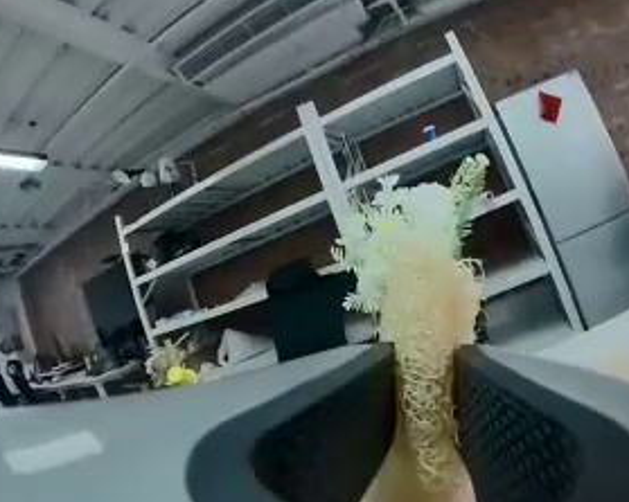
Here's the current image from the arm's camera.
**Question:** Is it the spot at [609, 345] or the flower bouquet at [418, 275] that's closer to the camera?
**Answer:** The flower bouquet at [418, 275]

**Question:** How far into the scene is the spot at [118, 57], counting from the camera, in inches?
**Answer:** 78.5 inches

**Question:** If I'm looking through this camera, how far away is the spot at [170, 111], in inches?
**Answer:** 115.7 inches

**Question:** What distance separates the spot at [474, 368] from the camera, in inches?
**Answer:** 3.7 inches

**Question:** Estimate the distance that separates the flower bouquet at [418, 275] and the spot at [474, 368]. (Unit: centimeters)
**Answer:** 3.4 centimeters

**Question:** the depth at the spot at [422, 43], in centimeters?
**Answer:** 218.0 centimeters

